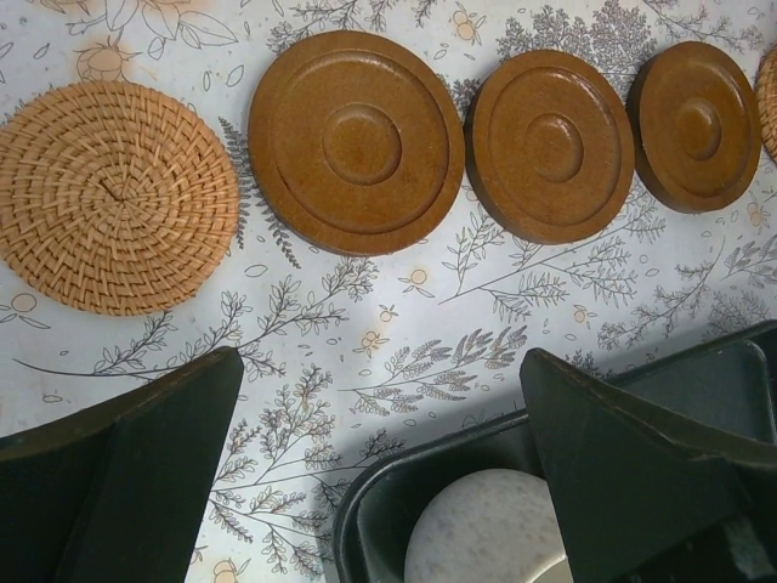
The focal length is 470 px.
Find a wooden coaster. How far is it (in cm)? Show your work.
Position in the image: (357, 140)
Endpoints: (356, 32), (356, 253)
Apparent span = 253 - 32 = 221 px
Physical span ≈ 10.8 cm
Distance from the camera = focal length · physical span / apparent span = 470 · 10.8 / 221 = 23.0 cm
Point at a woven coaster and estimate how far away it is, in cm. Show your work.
Position in the image: (119, 197)
Endpoints: (119, 83), (119, 315)
Apparent span = 315 - 83 = 232 px
Physical span ≈ 9.9 cm
Distance from the camera = focal length · physical span / apparent span = 470 · 9.9 / 232 = 20.1 cm
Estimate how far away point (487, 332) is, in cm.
26.4
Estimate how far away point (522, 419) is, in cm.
24.3
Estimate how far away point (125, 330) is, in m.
0.205
